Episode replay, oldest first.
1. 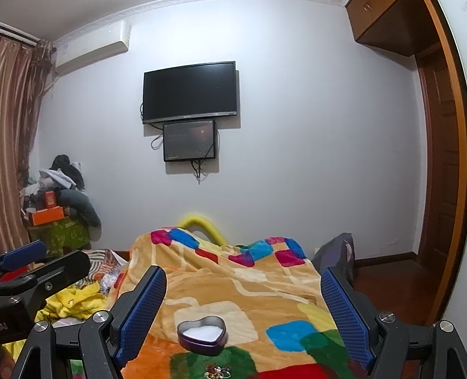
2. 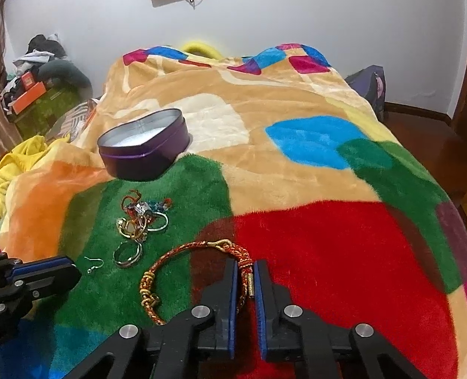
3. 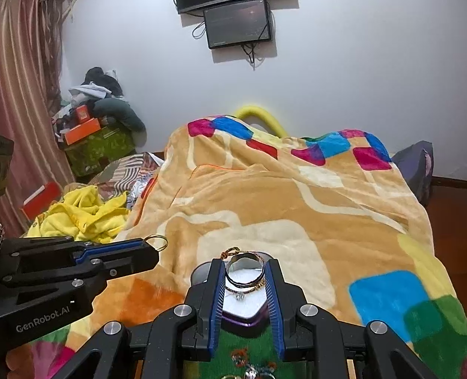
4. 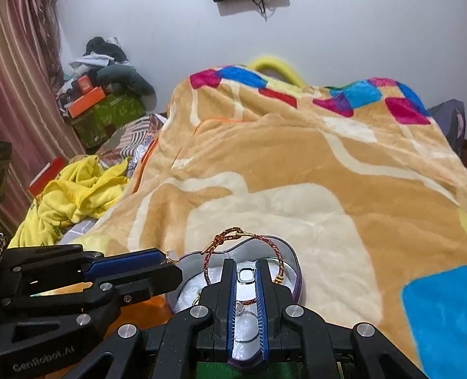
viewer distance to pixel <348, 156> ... 25cm
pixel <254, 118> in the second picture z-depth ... 26cm
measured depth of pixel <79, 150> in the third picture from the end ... 24cm
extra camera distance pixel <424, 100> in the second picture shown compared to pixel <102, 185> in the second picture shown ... 106cm
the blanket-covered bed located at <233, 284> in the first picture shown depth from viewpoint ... 60cm
